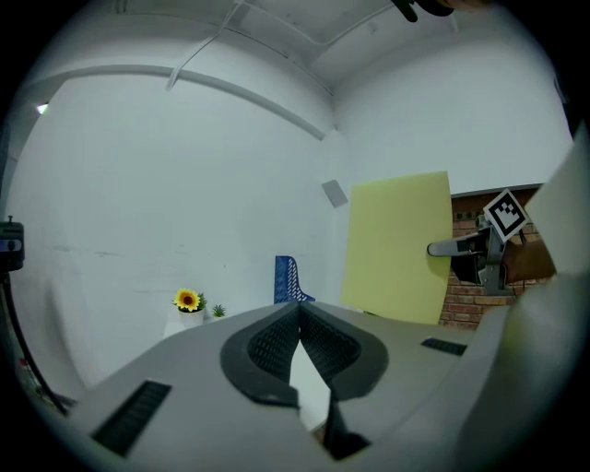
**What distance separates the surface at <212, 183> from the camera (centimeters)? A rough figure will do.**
60 centimeters

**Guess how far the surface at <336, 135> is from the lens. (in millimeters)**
1058 millimeters

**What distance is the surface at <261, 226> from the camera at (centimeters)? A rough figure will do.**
75 centimeters

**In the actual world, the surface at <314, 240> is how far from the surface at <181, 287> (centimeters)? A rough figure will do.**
84 centimeters

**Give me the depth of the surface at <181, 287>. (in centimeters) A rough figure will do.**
49 centimeters

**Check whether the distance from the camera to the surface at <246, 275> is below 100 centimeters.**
Yep

